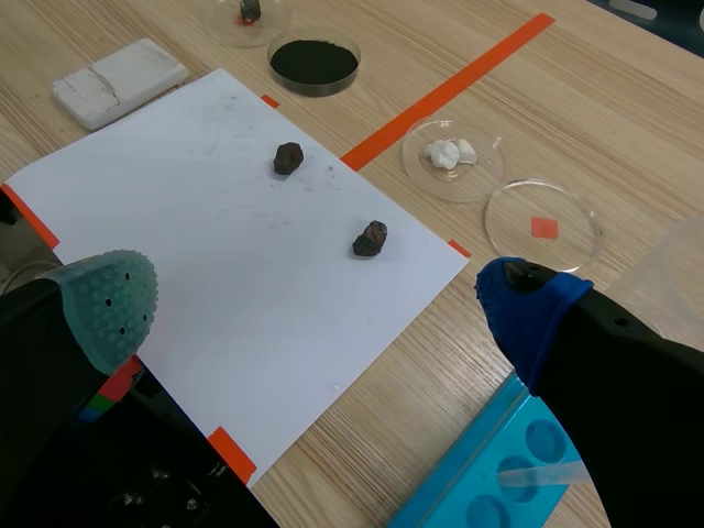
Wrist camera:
Input: What's the camera depth reading for point x=506, y=182? No need to be exact. Use a full sentence.
Output: From the lens, point x=506, y=182 is about 36 cm away.
Input: Judging by depth only, is point x=323, y=96 nearer to the viewer than point x=162, y=512? Return a boolean.
Output: False
Input: For my depth test, please say which of point x=486, y=382 and point x=200, y=112 is the farther object. Use a full sentence.
Output: Of the pair point x=486, y=382 and point x=200, y=112, the one farther out is point x=200, y=112.
Input: What distance is point x=251, y=111 from the camera at? No need to be exact. Use a full sentence.
Output: The z-distance from the camera to point x=251, y=111 is 38 cm.
